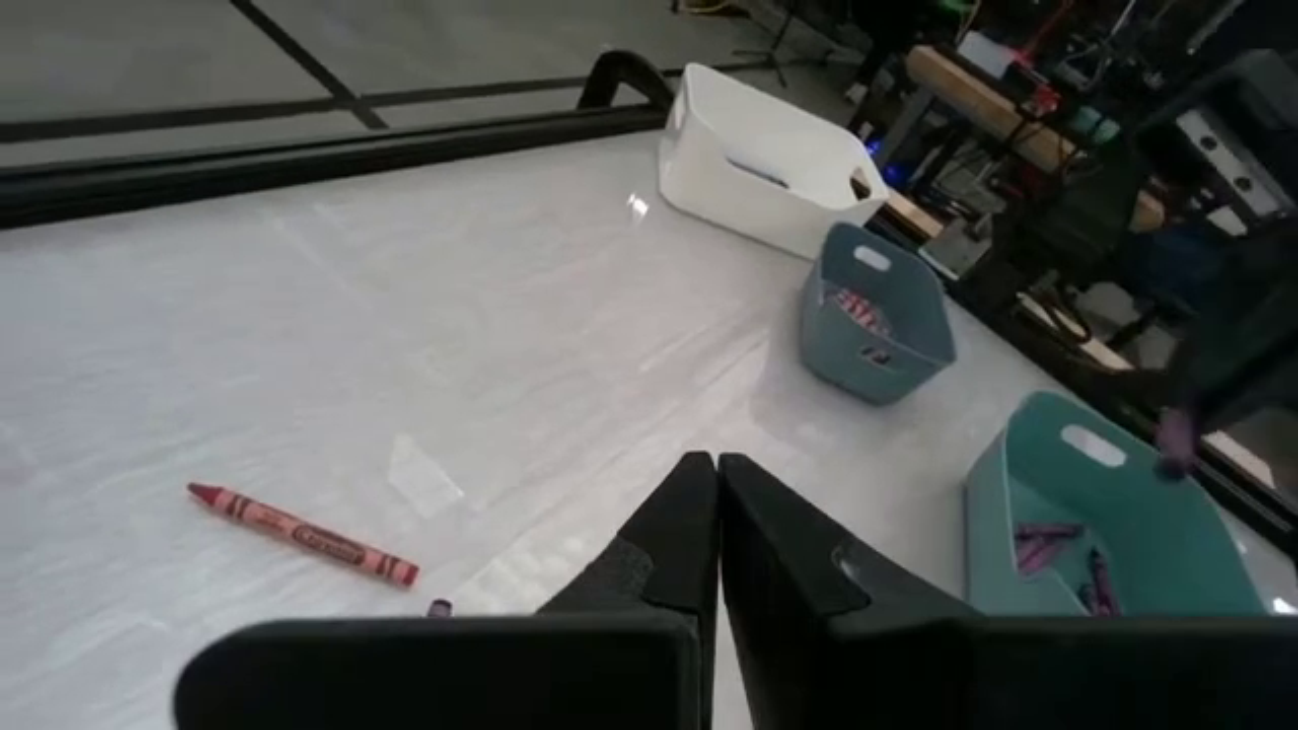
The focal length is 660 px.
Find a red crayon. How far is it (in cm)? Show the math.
Location: (240, 507)
Edges: (188, 488), (414, 578)
Apparent size = √((414 − 188)² + (578 − 488)²) = 243 px
Physical size ≈ 9.5 cm
Depth = focal length × physical size ÷ apparent size = 660 × 9.5 ÷ 243 = 25.8 cm
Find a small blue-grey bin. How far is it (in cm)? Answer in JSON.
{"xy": [873, 363], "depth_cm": 48.1}
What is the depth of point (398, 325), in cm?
36.5
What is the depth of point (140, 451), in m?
0.26
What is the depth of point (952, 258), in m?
0.75
